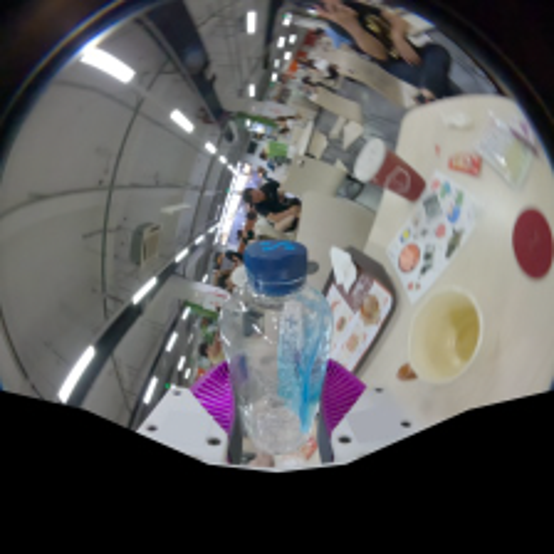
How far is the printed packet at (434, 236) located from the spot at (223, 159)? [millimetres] 7763 mm
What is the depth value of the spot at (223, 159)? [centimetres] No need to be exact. 659 cm
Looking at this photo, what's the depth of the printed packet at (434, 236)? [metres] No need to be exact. 0.29 m
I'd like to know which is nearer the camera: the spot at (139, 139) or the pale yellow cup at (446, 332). the pale yellow cup at (446, 332)
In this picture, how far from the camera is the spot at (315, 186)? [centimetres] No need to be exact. 158 cm
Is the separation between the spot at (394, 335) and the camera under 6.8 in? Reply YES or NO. NO
